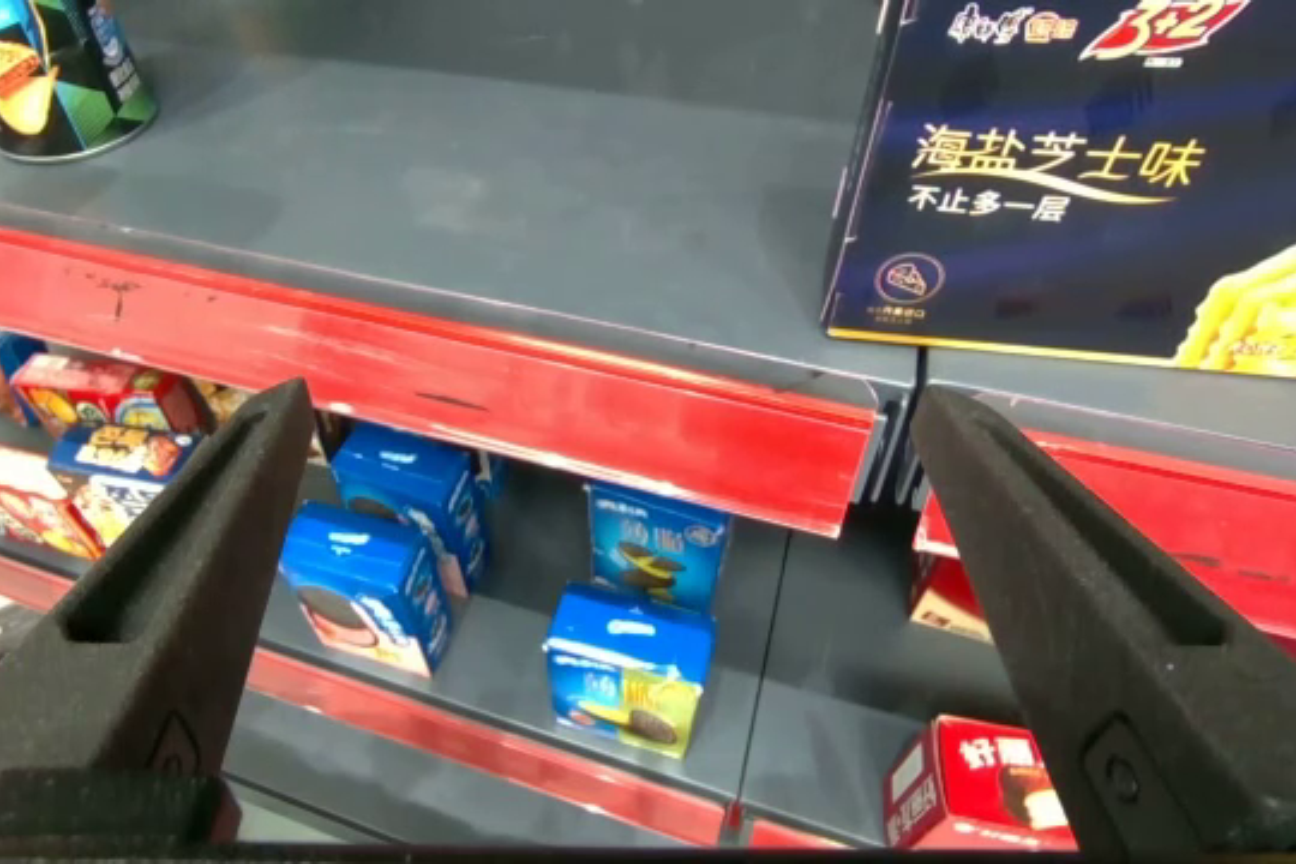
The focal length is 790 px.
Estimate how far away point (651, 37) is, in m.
0.353
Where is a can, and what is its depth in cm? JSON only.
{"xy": [34, 51], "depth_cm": 28.8}
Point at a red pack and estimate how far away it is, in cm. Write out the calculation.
Location: (78, 392)
Edge pixels: (20, 394), (190, 394)
Size in pixels = 190 - 20 = 170 px
Real size ≈ 13.0 cm
Depth = focal length × real size / size in pixels = 790 × 13.0 / 170 = 60.4 cm
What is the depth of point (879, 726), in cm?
54.7
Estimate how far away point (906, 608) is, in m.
0.597
